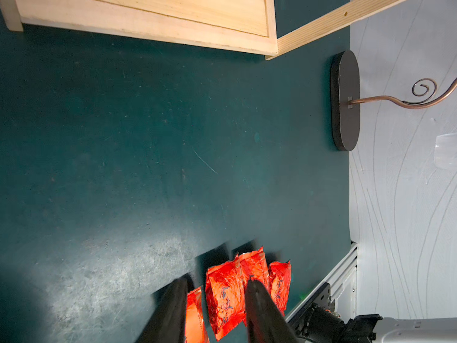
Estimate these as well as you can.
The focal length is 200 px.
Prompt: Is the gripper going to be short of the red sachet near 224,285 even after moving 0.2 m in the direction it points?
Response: no

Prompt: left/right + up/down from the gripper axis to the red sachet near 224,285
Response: right: 0.008 m / down: 0.146 m

